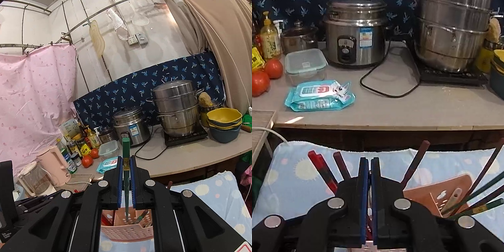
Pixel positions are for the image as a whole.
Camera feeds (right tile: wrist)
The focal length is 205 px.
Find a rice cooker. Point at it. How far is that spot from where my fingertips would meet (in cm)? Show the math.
Where the fingertips would meet: pixel (369, 163), depth ≈ 13.1 cm
Rice cooker: pixel (356, 32), depth ≈ 67.8 cm
Forward = object depth - fingertip depth = 67.8 - 13.1 = 54.7 cm
Right of the fingertips ≈ -4.7 cm
Down from the fingertips ≈ -30.4 cm
Straight-line distance = sqrt(forward^2 + right^2 + down^2) = sqrt(54.7^2 + (-4.7)^2 + (-30.4)^2) = 62.8 cm
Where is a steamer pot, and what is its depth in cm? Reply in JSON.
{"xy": [454, 23], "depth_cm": 57.6}
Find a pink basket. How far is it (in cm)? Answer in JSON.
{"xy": [436, 198], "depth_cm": 28.5}
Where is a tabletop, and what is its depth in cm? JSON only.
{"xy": [419, 110], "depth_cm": 59.2}
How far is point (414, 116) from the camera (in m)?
0.567
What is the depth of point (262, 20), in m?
0.930
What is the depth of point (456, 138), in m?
0.706
